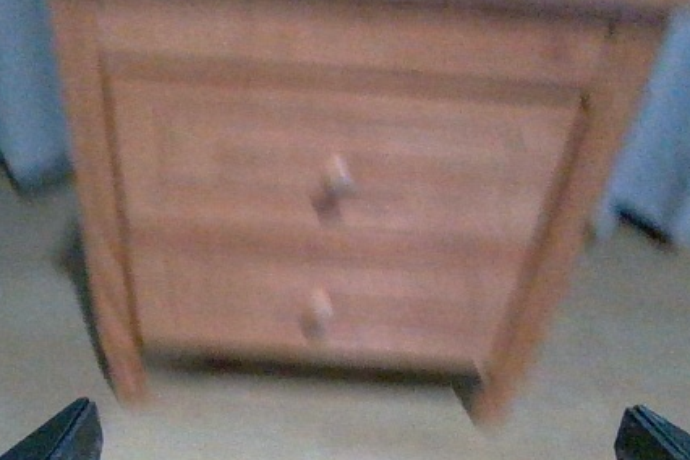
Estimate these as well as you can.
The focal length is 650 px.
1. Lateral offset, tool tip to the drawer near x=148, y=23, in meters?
left by 0.115
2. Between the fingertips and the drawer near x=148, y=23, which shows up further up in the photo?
the drawer near x=148, y=23
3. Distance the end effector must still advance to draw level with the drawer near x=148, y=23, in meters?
0.419
